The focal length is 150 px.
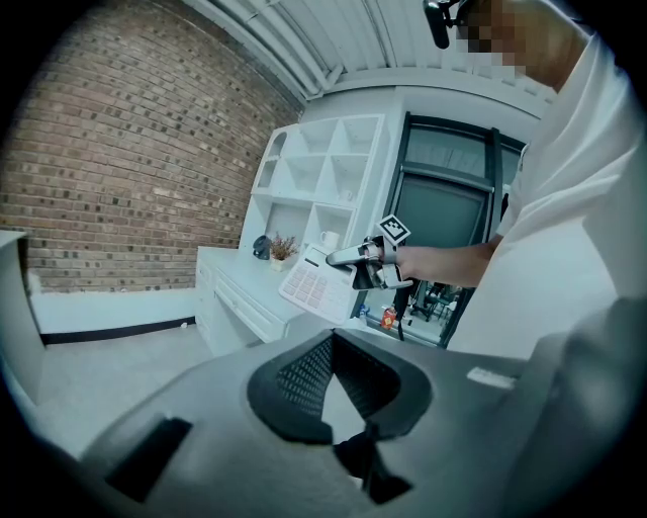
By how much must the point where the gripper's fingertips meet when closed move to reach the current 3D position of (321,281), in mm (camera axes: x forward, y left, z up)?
(178, 17, 6)

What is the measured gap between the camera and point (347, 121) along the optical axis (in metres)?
0.868

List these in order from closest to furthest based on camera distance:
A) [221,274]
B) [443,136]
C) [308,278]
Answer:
1. [308,278]
2. [221,274]
3. [443,136]

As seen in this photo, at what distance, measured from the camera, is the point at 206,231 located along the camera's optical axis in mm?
1112

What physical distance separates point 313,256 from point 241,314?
0.577 m

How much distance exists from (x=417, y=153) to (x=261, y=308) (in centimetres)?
196.4

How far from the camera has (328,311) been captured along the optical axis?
253mm

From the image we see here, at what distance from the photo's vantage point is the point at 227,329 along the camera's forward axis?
3.145 ft

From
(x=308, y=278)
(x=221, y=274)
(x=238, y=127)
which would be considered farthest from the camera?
(x=238, y=127)

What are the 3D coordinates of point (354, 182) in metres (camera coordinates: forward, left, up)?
(1.067, -0.208, 0.560)

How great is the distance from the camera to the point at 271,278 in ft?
2.875

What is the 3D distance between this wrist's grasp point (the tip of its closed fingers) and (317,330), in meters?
0.757

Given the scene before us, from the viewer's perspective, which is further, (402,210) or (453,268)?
(402,210)

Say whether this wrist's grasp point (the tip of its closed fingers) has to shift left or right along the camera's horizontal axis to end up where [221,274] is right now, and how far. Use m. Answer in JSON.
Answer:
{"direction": "left", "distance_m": 0.591}

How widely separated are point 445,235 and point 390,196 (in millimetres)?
614

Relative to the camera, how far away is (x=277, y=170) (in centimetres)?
109.0

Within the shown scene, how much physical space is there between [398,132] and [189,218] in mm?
1890

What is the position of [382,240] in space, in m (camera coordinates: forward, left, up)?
(0.316, -0.121, 0.037)

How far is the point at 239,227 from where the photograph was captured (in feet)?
4.531

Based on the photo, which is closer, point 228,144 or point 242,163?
point 228,144

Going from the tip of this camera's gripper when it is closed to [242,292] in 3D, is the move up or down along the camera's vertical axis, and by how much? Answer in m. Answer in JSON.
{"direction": "down", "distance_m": 0.112}

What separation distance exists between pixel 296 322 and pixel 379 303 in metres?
1.139

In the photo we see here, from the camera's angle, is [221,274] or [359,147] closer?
[221,274]

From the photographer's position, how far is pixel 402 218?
1326mm

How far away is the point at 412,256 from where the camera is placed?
322 millimetres

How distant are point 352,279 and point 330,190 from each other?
85.6cm

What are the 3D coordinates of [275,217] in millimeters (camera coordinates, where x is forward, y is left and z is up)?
(1475, 516, 408)
